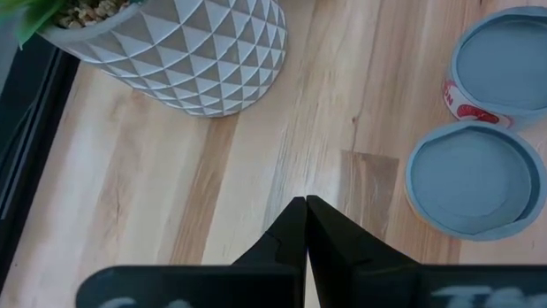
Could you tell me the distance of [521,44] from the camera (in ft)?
0.531

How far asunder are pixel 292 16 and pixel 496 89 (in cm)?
16.7

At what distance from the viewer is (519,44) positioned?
0.533 ft

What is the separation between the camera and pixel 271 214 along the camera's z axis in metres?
0.221

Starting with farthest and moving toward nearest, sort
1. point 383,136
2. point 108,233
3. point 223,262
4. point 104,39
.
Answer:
point 108,233 → point 223,262 → point 383,136 → point 104,39

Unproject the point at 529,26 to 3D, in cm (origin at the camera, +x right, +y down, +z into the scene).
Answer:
(14.7, -7.3, 16.1)

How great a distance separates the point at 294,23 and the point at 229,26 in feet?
0.336

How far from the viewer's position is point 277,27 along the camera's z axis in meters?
0.212

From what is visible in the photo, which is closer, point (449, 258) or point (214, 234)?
point (449, 258)

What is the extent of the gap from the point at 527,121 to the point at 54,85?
430 mm

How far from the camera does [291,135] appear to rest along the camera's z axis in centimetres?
22.9

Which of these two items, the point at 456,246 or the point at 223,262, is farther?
the point at 223,262

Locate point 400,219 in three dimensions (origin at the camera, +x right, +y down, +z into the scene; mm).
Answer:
(85, 43, 188)

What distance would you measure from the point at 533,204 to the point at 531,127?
5.9 centimetres

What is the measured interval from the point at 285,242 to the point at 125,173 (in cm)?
26.3

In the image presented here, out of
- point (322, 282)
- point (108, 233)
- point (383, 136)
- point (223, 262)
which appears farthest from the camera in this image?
point (108, 233)

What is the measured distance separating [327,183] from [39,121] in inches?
12.77

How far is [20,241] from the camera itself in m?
0.316

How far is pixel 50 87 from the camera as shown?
324 mm

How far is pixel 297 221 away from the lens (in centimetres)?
8.1

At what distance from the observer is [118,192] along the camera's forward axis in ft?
0.921

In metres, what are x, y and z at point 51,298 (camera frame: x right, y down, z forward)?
(-0.221, 0.144, 0.282)

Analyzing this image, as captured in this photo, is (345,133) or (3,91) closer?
(345,133)
